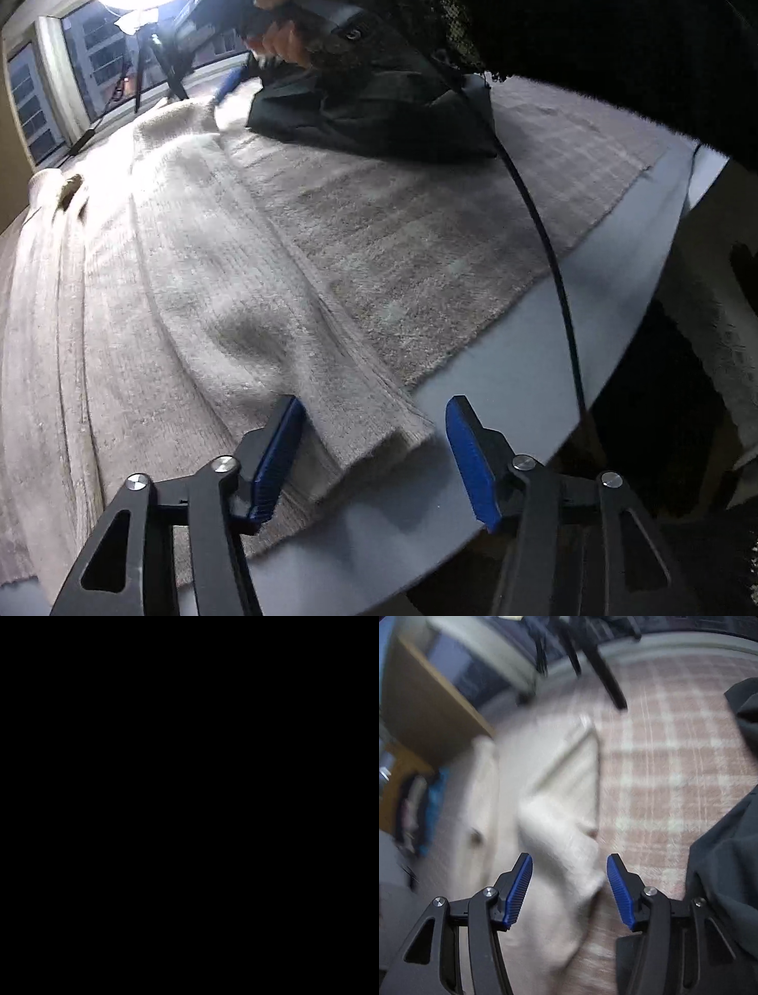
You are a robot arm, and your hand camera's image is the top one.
Input: Compute the depth of the checked cloth near (432, 259) in camera coordinates. Measure in cm.
Output: 16.4 centimetres
Input: What distance is there between the checked cloth near (432, 259) and the bench near (508, 382)? Measure in cm.
Output: 7.4 centimetres
Input: Estimate how far point (408, 445) lies from point (214, 337) in the physical scene. Measure in cm.
Output: 8.8 centimetres
Input: Which of point (290, 335) and point (367, 312) is the camera farther from?
Output: Point (367, 312)
Input: i need the depth for the bench near (508, 382)
Measure in cm.
Output: 13.1 centimetres
Input: Looking at this photo, what's the depth of point (408, 445)? Measure in cm.
Output: 11.1 centimetres
Input: How far off is point (367, 312) from point (290, 335)? Measure in cm.
Output: 4.0 centimetres
Input: please estimate depth for point (187, 558)
Measure in cm.
Output: 8.0 centimetres
